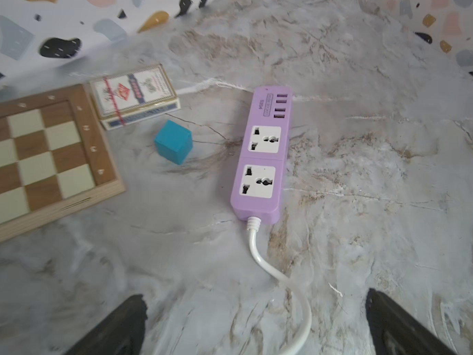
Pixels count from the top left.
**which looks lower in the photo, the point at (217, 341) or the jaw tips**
In the photo, the point at (217, 341) appears lower than the jaw tips.

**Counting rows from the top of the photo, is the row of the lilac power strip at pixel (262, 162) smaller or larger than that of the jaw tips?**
The row number is smaller for the lilac power strip at pixel (262, 162).

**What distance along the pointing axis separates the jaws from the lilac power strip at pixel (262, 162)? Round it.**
0.16 meters or so.

